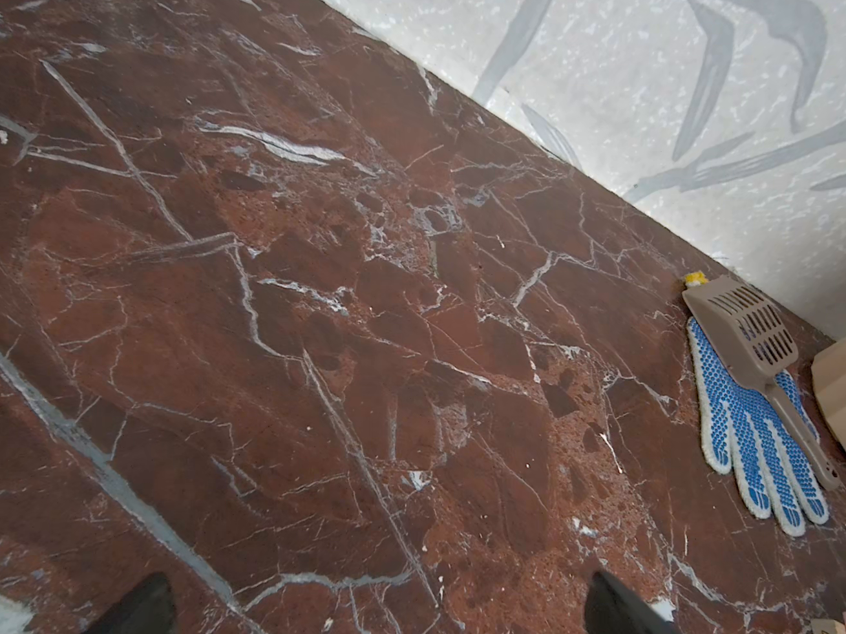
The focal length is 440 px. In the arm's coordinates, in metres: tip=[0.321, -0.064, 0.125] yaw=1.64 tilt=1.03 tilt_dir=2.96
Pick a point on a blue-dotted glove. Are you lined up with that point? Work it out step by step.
Blue-dotted glove: pixel (745, 439)
Where the gripper would land, going straight down: (269, 607)
Error right in the picture ≈ 0.374 m
Error up in the picture ≈ 0.109 m
Picture right, in the arm's axes = (cos(yaw), sin(yaw)) = (cos(1.64), sin(1.64)) = (-0.069, 0.998)
Picture up, in the arm's axes = (-sin(yaw), cos(yaw)) = (-0.998, -0.069)
Move = error right × picture right + error up × picture up = 0.374 × (-0.069, 0.998) + 0.109 × (-0.998, -0.069) = (-0.135, 0.366) m
Goal = tip + move = (0.321, -0.064) + (-0.135, 0.366) = (0.186, 0.302) m
Distance to move = √((-0.135)² + 0.366²) = 0.390 m
Lined up (within 0.02 m)? 0.390 ≥ 0.02, so no
